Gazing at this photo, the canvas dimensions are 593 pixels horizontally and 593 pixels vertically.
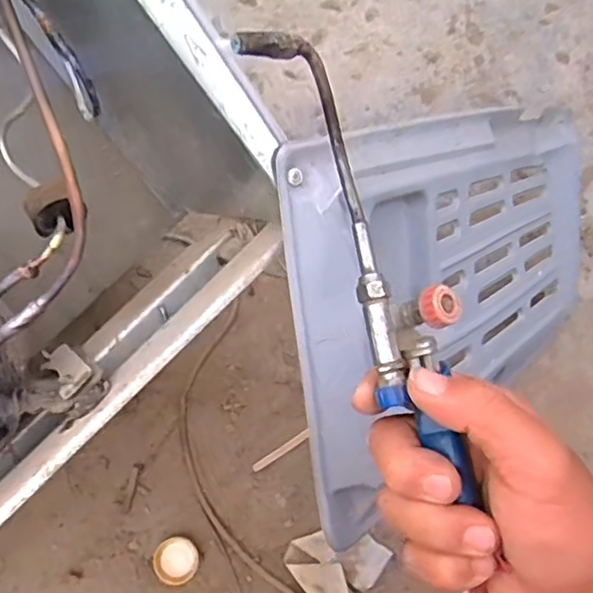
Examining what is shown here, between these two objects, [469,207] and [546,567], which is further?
[469,207]

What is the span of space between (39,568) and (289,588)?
0.28m

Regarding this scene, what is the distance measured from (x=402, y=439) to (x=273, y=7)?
88.7cm

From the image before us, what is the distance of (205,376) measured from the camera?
0.80 metres

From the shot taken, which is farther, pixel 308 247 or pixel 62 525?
pixel 62 525

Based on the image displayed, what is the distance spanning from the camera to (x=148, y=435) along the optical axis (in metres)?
0.77

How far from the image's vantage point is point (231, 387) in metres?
0.80

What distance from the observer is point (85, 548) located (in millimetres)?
724

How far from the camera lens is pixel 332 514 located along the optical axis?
434mm

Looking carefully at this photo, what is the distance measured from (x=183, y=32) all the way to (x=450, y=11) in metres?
0.82

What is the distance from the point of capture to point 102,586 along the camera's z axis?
71.3 centimetres

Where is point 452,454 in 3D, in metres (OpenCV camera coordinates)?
(0.070, 0.070, 0.287)

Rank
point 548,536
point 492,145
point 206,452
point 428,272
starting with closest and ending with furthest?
point 548,536, point 428,272, point 492,145, point 206,452

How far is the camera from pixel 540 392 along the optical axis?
2.687 feet

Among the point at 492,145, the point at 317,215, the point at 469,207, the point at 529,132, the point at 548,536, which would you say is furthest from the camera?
the point at 529,132

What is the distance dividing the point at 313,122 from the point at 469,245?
1.503ft

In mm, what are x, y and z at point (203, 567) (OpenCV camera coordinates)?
(-106, 310, 730)

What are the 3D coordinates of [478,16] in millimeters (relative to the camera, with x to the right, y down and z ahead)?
(287, -442, 1031)

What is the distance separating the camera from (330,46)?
97.9 centimetres

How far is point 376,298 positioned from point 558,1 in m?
1.01

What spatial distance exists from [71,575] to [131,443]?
15.6 cm

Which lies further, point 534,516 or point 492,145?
point 492,145

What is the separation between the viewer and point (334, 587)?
0.71 metres
